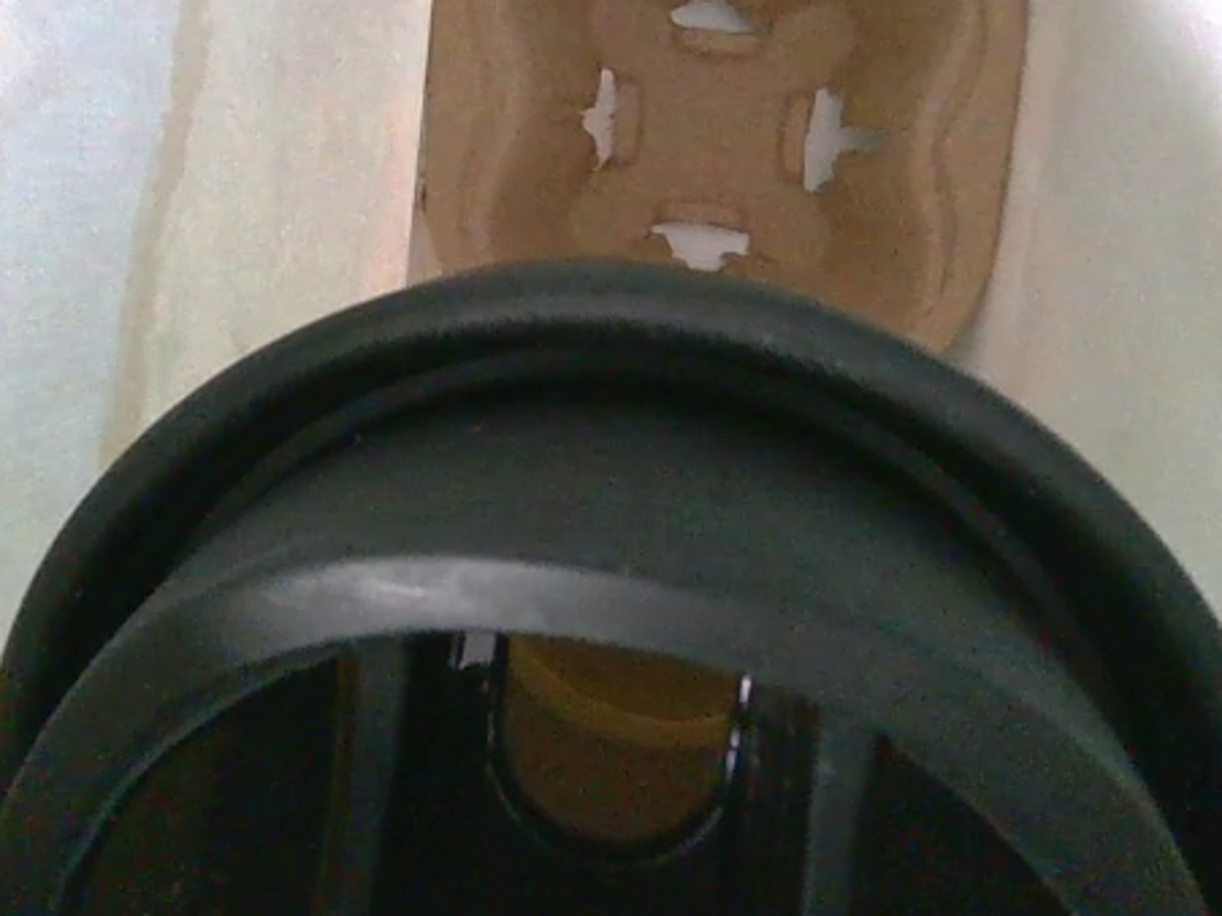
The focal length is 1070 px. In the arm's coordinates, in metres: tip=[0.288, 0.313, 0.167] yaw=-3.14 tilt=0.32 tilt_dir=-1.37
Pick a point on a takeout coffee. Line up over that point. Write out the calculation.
Takeout coffee: pixel (629, 608)
Spot straight below the gripper: (594, 716)
Gap right in the image ≈ 0.005 m
Gap up in the image ≈ 0.028 m
Image right, in the arm's axes = (cos(yaw), sin(yaw)) = (cos(-3.14), sin(-3.14)) = (-1.000, -0.002)
Image up, in the arm's axes = (-sin(yaw), cos(yaw)) = (0.002, -1.000)
Move = gap right * image right + gap up * image up = 0.005 * (-1.000, -0.002) + 0.028 * (0.002, -1.000) = (-0.005, -0.028) m
Goal = tip + move = (0.288, 0.313) + (-0.005, -0.028) = (0.283, 0.285) m
Length of the move = sqrt((-0.005)^2 + (-0.028)^2) = 0.028 m
Lined up before the move (within 0.02 m)? 0.028 >= 0.02, so no
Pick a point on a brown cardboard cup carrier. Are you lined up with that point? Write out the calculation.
Brown cardboard cup carrier: pixel (722, 39)
Spot straight below the gripper: (594, 716)
Gap right in the image ≈ 0.019 m
Gap up in the image ≈ 0.074 m
Image right, in the arm's axes = (cos(yaw), sin(yaw)) = (cos(-3.14), sin(-3.14)) = (-1.000, -0.002)
Image up, in the arm's axes = (-sin(yaw), cos(yaw)) = (0.002, -1.000)
Move = gap right * image right + gap up * image up = 0.019 * (-1.000, -0.002) + 0.074 * (0.002, -1.000) = (-0.019, -0.074) m
Goal = tip + move = (0.288, 0.313) + (-0.019, -0.074) = (0.269, 0.239) m
Length of the move = sqrt((-0.019)^2 + (-0.074)^2) = 0.076 m
Lined up (within 0.02 m)? 0.076 >= 0.02, so no
